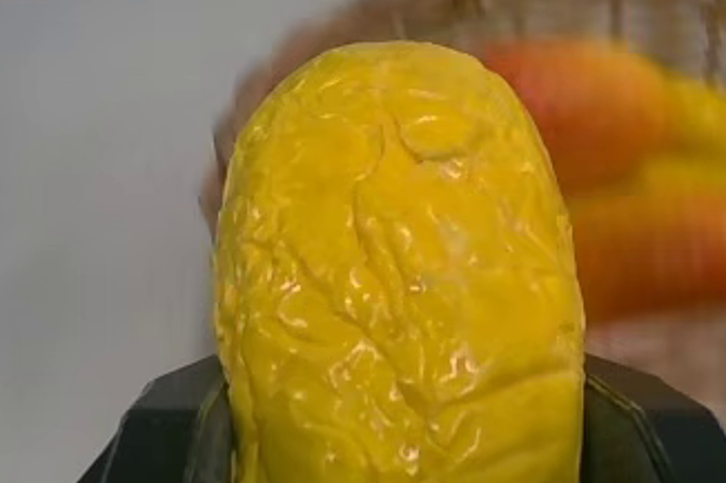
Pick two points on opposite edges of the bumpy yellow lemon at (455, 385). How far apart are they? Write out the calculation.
Physical size ~ 3.3 cm
Endpoints: (226, 385), (582, 385)
Apparent size = 582 - 226 = 356 px
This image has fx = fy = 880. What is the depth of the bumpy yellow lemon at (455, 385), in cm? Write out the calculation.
Distance = focal length * physical size / apparent size = 880 * 3.3 / 356 = 8.2 cm
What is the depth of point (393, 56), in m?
0.10
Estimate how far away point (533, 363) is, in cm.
7.8
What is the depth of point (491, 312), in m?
0.08
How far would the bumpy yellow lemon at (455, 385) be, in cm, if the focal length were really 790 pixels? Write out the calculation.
Distance = focal length * physical size / apparent size = 790 * 3.3 / 356 = 7.3 cm
